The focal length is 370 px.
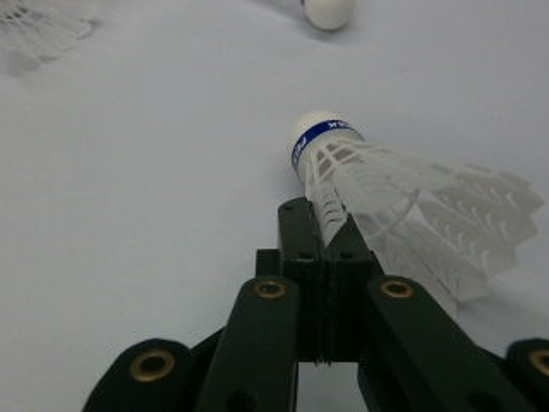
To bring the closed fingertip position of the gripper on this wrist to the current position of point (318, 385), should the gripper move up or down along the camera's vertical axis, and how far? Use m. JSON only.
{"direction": "down", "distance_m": 0.046}

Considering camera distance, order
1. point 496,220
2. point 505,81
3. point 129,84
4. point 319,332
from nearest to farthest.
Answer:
point 319,332 < point 496,220 < point 505,81 < point 129,84

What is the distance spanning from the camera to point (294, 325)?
62 mm

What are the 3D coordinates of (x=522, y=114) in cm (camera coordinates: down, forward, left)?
(-3.9, 15.7, -10.6)

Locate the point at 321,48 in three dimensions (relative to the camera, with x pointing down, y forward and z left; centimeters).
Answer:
(-8.1, 19.2, -2.4)

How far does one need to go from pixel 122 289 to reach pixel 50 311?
0.026 m

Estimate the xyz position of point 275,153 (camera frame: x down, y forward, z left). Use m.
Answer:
(-0.022, 0.158, 0.000)

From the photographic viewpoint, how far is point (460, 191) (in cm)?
10.1

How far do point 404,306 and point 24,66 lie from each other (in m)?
0.235

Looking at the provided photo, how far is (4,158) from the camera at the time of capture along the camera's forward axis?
171 millimetres

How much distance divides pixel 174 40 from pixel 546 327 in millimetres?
212

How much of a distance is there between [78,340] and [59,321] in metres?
0.011

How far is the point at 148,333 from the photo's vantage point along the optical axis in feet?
0.402

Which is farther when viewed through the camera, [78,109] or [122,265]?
[78,109]

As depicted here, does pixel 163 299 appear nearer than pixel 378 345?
No

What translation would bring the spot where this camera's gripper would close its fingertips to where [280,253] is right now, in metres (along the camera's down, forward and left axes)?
(0.004, -0.027, 0.008)

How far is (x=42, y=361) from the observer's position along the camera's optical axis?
121 millimetres

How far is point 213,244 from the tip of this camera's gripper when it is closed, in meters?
0.042

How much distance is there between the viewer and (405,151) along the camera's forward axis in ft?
0.499

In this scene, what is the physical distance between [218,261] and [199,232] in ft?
0.049

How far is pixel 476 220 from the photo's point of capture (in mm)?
102

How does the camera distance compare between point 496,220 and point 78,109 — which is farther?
point 78,109

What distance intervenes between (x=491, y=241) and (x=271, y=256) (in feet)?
0.201

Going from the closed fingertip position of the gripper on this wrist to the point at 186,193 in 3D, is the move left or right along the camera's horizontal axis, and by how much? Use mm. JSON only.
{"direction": "left", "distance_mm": 45}

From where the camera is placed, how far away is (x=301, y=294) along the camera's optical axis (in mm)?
78

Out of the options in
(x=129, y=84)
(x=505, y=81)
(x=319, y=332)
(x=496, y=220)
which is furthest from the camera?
(x=129, y=84)

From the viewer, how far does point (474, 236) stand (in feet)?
0.334
